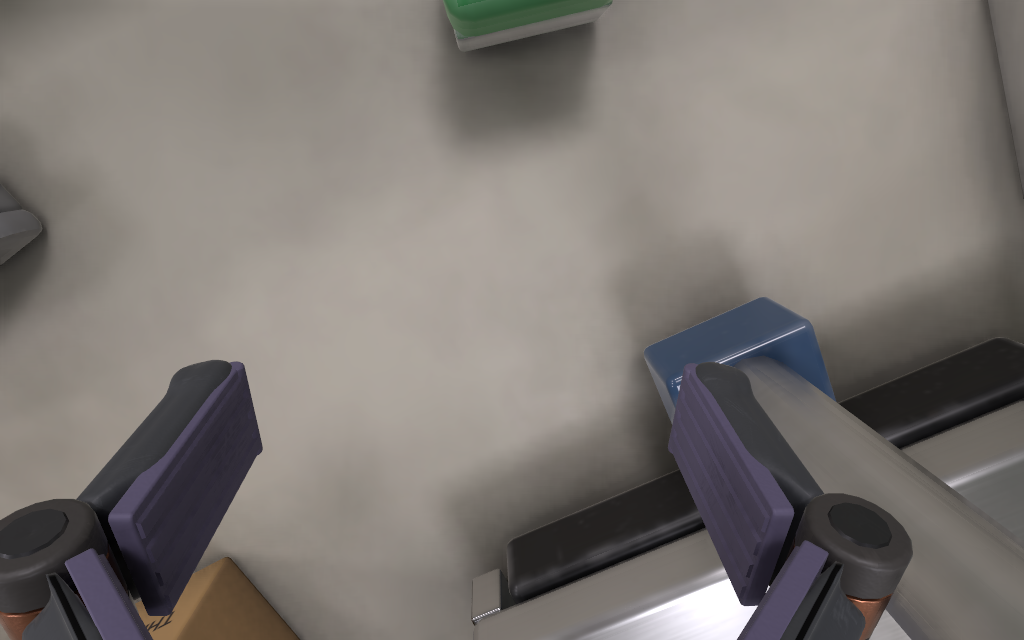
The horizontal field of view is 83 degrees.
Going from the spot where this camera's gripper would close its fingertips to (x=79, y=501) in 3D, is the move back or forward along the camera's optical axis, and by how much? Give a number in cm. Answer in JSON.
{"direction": "back", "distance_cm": 4.6}

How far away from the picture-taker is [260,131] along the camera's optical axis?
0.806ft

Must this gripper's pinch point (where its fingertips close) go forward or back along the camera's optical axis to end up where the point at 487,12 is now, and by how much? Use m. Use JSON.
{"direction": "forward", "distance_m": 0.039}

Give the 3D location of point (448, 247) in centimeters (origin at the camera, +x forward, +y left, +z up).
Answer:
(26.4, 2.9, 3.3)

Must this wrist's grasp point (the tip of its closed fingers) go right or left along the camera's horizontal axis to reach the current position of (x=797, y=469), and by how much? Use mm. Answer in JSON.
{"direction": "right", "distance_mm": 60}

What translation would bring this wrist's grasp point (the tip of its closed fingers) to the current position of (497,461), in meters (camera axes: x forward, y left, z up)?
(0.163, -0.003, -0.053)

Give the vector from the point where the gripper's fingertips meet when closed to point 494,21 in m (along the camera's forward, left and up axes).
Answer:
(0.047, -0.005, 0.113)

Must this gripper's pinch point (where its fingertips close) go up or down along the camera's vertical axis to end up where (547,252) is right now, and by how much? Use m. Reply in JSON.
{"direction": "up", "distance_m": 0.050}

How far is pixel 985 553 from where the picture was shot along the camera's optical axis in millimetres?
117

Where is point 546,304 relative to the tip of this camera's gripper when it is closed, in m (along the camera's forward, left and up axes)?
(0.139, -0.026, 0.027)

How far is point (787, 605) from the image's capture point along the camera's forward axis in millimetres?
78

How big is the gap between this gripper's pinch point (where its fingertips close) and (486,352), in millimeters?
145

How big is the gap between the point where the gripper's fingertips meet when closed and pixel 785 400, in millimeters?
112

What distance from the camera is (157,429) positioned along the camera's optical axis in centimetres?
10.4

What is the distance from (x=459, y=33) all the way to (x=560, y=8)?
0.041m

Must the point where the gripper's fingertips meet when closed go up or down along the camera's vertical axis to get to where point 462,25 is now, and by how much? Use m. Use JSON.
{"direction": "up", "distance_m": 0.112}

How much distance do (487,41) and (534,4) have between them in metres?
0.052

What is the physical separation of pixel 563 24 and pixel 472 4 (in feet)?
0.216

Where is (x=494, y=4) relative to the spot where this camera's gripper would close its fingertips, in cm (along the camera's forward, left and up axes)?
(3.7, -0.5, 11.3)

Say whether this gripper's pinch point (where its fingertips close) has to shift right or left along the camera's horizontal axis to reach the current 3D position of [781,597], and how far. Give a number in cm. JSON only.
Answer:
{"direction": "right", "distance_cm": 4.7}
